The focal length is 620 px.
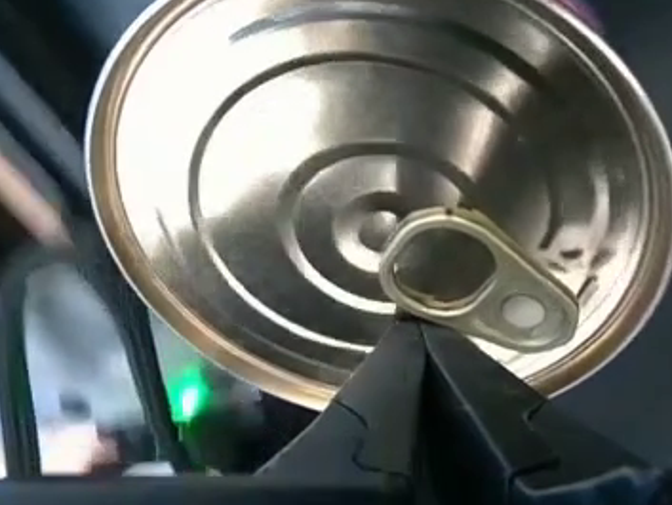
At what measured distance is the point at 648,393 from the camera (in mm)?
168

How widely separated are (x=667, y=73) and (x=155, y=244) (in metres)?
0.10

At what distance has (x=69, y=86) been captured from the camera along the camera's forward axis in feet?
0.47

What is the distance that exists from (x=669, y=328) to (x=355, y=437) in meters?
0.12

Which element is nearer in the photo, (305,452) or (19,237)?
(305,452)

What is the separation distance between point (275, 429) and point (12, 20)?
0.12 meters

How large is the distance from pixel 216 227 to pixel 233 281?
0.45 inches

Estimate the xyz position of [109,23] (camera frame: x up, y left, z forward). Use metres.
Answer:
(0.048, 0.047, 0.130)

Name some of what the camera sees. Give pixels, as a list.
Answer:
- pull ring (438, 263)
- round tin (328, 145)

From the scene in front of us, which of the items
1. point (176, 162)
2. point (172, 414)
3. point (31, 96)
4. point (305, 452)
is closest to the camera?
point (305, 452)

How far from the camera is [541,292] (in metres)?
0.11

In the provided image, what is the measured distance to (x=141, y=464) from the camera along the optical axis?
19.3 centimetres

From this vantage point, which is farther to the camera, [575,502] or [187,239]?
[187,239]

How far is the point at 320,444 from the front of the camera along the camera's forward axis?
63 millimetres

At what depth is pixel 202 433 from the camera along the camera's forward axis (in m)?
0.17

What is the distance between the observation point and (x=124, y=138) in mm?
114

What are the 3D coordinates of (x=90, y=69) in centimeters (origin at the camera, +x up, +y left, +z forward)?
(4.0, 5.4, 13.8)

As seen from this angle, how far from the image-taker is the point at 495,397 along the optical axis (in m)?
0.07
